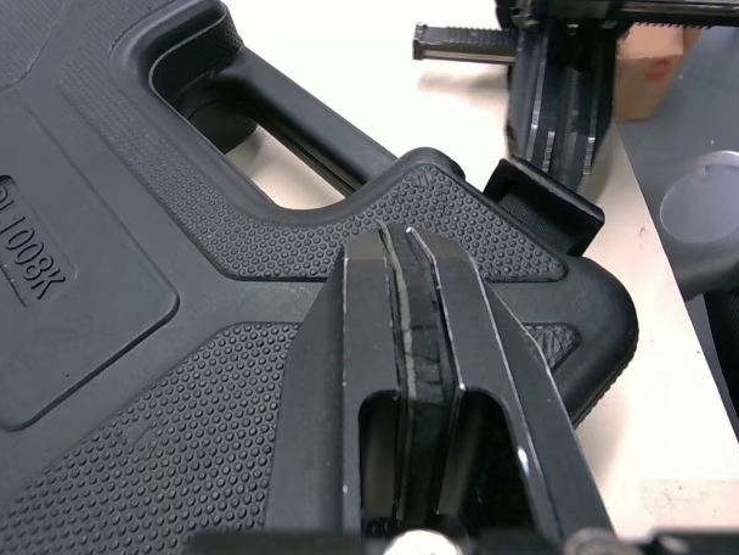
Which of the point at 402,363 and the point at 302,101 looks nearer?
the point at 402,363

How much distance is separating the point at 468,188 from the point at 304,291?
0.048 meters

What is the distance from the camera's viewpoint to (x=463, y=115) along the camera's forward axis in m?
0.210

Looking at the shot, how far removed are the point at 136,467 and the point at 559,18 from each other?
0.181 metres

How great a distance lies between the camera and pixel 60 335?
0.107 metres

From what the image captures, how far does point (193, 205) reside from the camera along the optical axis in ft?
0.398

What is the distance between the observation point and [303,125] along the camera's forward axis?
0.167 meters

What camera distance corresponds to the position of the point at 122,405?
95 millimetres

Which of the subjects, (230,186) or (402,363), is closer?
(402,363)

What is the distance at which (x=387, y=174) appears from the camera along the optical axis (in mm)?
122

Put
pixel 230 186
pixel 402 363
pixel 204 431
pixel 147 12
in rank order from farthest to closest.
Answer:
pixel 147 12 → pixel 230 186 → pixel 204 431 → pixel 402 363

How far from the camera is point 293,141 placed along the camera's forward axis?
6.79 inches

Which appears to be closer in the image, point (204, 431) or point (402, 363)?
point (402, 363)

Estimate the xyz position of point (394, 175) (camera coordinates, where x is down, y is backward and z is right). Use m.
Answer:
(-0.026, -0.121, 0.006)

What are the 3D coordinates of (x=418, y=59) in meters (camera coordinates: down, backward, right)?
(-0.090, -0.193, 0.020)

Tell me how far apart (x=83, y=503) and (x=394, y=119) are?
0.181 metres

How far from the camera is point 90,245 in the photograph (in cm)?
11.9

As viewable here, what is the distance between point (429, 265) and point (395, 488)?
0.031 meters

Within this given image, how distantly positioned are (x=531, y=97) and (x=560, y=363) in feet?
0.328

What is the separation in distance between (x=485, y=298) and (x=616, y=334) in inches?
1.88

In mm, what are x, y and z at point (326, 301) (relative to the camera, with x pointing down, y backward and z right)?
(3, -70, -6)

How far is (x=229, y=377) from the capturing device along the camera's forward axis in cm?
9.5

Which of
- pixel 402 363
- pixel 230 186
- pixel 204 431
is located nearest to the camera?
pixel 402 363
